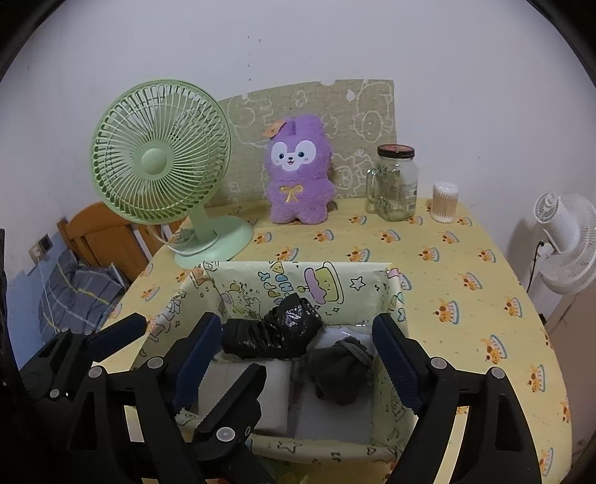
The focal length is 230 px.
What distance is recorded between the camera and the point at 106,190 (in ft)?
0.78

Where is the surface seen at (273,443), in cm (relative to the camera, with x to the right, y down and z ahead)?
(-1.2, 9.7, 8.8)

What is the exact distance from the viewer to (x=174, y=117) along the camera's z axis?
0.23m

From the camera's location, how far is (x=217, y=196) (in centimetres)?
57.2

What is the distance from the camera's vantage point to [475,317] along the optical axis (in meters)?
0.21

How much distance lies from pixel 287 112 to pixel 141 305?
0.48 meters

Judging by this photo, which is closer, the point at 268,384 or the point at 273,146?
the point at 268,384

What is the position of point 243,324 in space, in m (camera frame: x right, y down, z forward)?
(-0.051, 0.067, 0.210)

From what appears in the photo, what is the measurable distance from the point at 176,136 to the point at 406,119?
17.37 inches

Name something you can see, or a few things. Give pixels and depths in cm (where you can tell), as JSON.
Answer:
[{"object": "black plastic-wrapped roll", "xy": [275, 331], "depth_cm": 19.8}, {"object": "purple plush rabbit", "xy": [298, 171], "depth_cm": 40.5}, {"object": "green desk fan", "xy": [163, 156], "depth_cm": 23.6}, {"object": "paper-lined box", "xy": [387, 290], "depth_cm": 17.5}, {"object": "lidded glass jar", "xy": [394, 182]}, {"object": "white floor fan", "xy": [566, 238]}]

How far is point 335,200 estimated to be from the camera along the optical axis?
52.3 cm

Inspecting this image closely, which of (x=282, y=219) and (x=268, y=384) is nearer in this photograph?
(x=268, y=384)

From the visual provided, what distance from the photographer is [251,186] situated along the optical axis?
544 millimetres

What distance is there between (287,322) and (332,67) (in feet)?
1.55

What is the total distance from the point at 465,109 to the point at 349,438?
0.62 m

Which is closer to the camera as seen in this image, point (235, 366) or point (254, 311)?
point (235, 366)

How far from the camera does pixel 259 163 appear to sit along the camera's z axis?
0.51 meters

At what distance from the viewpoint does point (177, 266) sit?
0.41m
